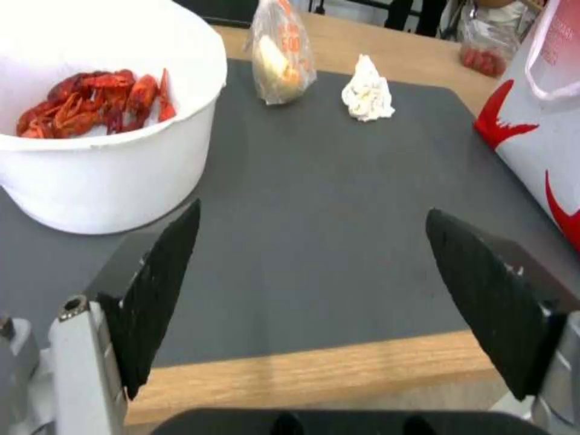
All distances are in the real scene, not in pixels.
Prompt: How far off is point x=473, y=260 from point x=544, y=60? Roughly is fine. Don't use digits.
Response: Forty-one centimetres.

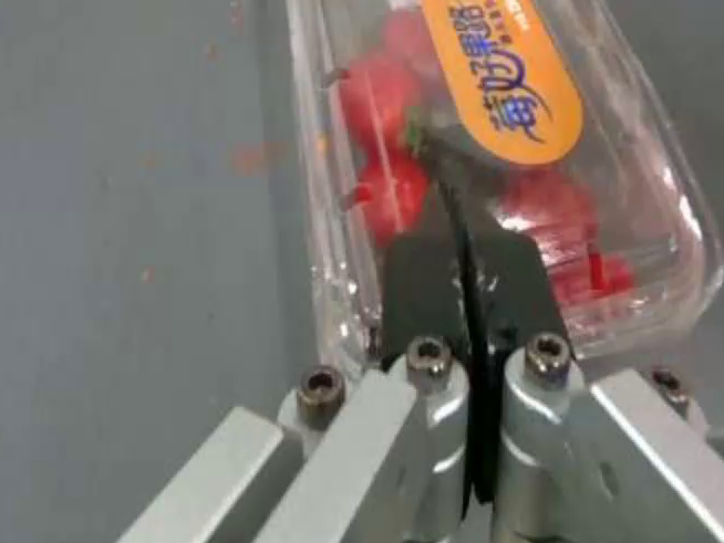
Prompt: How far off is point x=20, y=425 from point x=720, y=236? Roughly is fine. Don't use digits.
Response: Twenty-two centimetres.

